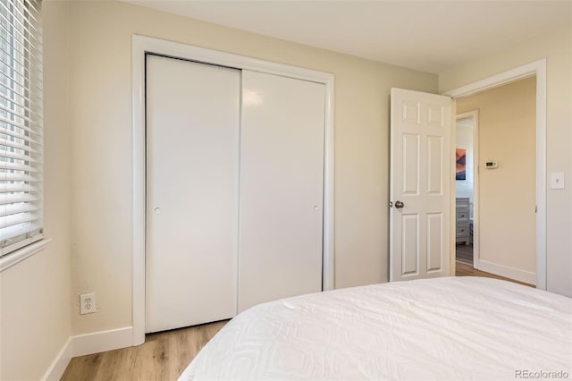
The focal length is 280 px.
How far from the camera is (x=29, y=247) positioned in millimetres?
1199

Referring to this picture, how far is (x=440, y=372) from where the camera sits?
66 cm

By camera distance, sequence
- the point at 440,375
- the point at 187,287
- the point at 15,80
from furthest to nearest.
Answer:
1. the point at 187,287
2. the point at 15,80
3. the point at 440,375

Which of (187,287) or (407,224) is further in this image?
(407,224)

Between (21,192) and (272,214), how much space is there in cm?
149

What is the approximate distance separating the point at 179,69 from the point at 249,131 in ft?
2.16

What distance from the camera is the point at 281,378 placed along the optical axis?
2.09 ft

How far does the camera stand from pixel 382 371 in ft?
2.18

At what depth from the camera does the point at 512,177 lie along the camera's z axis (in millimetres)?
3309

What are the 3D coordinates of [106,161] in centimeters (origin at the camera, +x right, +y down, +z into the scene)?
(-115, -19, 178)

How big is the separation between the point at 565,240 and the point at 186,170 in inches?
109

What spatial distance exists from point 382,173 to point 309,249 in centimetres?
103

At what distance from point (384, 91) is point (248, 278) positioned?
6.96 ft

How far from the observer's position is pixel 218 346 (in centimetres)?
79

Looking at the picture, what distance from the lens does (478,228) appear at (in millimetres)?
3621

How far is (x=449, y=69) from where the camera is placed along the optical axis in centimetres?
280

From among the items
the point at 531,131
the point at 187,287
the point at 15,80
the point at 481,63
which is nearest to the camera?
the point at 15,80

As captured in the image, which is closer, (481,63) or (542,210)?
(542,210)

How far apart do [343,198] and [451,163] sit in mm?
1257

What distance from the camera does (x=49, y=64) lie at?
1441 mm

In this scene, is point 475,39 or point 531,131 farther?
point 531,131

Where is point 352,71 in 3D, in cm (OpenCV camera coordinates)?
(61, -108, 252)

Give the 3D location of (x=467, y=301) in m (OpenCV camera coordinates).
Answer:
(0.69, 0.42, 1.06)
